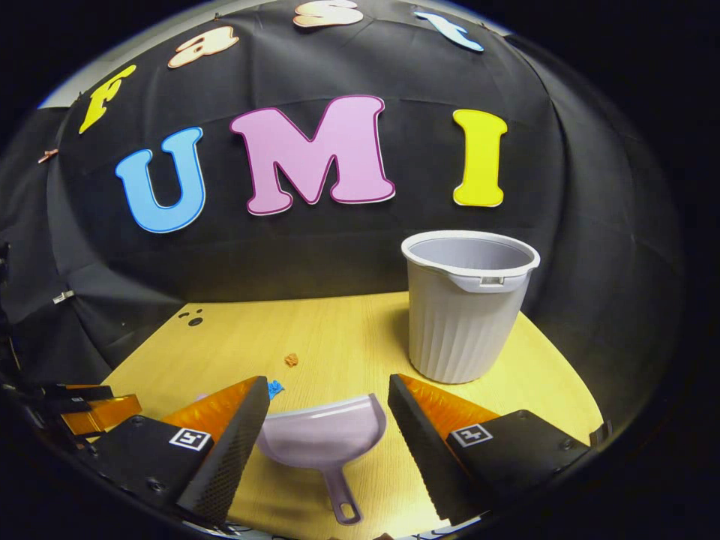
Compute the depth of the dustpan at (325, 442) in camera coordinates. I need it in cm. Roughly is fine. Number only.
25
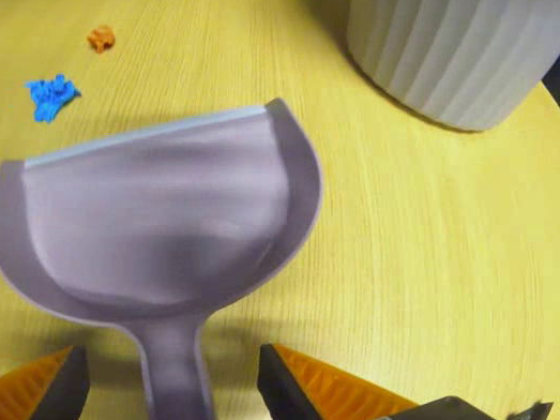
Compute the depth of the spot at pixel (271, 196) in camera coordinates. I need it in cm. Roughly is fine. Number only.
21
